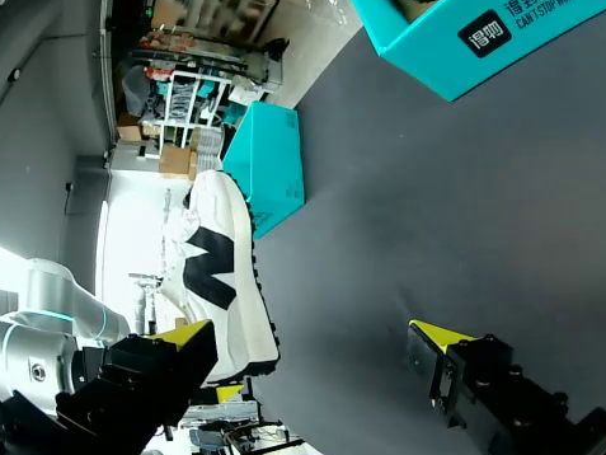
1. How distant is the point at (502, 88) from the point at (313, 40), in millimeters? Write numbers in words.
two thousand eight hundred fifty-three millimetres
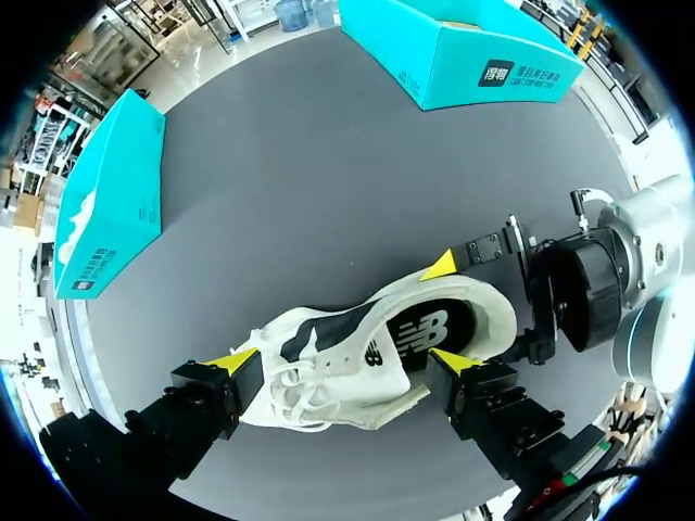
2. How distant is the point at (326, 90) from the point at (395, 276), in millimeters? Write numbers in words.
two hundred seventy-nine millimetres
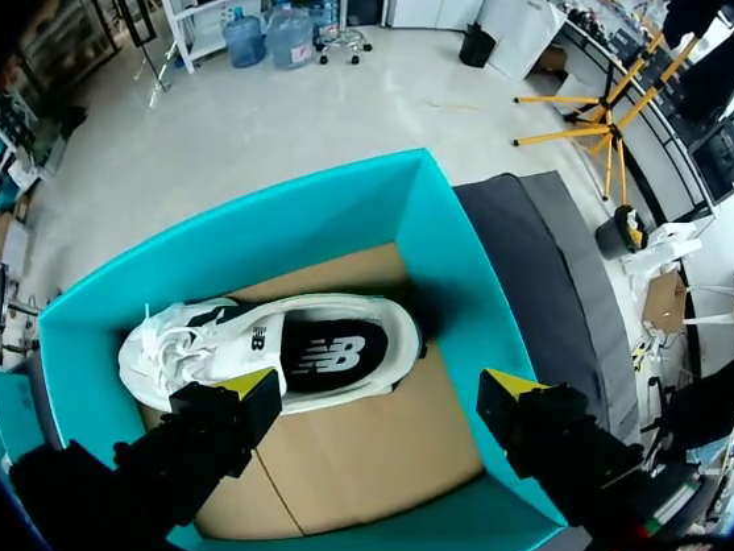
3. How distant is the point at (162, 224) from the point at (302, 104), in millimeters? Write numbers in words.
nine hundred eighty-seven millimetres
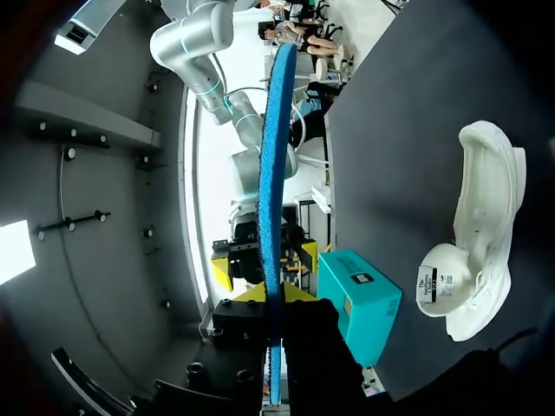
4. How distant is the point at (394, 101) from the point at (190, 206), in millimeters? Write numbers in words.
three thousand ninety-eight millimetres
